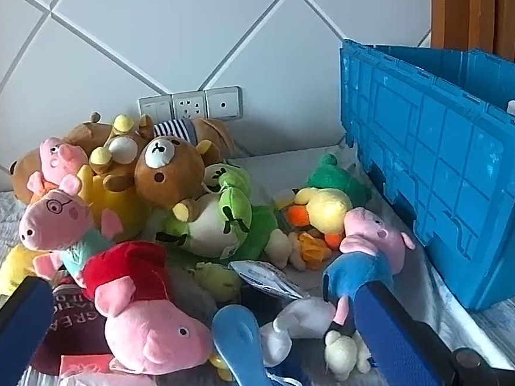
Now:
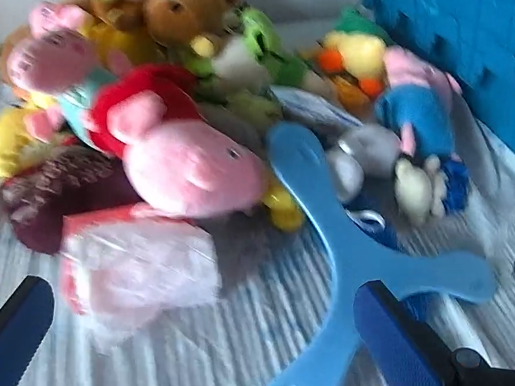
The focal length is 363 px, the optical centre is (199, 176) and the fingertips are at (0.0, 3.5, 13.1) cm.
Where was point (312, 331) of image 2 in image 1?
out of view
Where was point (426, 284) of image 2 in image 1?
out of view
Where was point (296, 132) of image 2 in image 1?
[235, 313]
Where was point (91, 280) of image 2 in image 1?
out of view
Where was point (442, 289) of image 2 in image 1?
out of view
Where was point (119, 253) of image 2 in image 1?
out of view
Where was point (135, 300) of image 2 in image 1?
out of view
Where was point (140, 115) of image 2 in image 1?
[116, 296]
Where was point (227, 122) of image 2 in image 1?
[189, 294]
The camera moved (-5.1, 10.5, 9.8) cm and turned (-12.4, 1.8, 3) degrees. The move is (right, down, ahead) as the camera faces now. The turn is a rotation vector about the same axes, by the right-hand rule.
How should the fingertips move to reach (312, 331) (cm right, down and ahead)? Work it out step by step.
Same point in image 1: out of view, so can't triangulate
Depth ≈ 26.3 cm
Right of the camera ≈ 9.1 cm
Down from the camera ≈ 12.4 cm
From the fingertips = (right, down, depth) - fingertips = (9.1, 12.4, 26.3) - (0.0, 3.5, 13.1) = (9.1, 8.9, 13.2) cm
Between the fingers? no
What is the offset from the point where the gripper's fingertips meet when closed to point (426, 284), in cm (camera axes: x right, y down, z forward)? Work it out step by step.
Same point in image 1: out of view, so can't triangulate
Depth ≈ 24.3 cm
Right of the camera ≈ 18.5 cm
Down from the camera ≈ 8.8 cm
From the fingertips = (right, down, depth) - fingertips = (18.5, 8.8, 24.3) - (0.0, 3.5, 13.1) = (18.5, 5.3, 11.2) cm
Between the fingers? no
